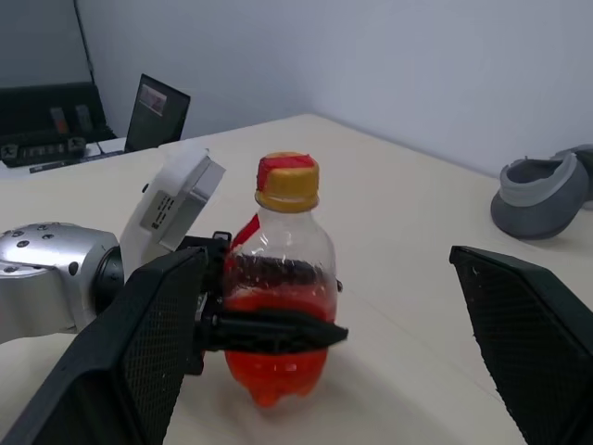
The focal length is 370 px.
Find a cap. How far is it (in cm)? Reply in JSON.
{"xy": [287, 173], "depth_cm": 16.4}
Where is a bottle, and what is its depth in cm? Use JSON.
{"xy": [281, 261], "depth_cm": 18.3}
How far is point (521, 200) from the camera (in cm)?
42.0
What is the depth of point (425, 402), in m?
0.257
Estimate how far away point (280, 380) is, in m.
0.205
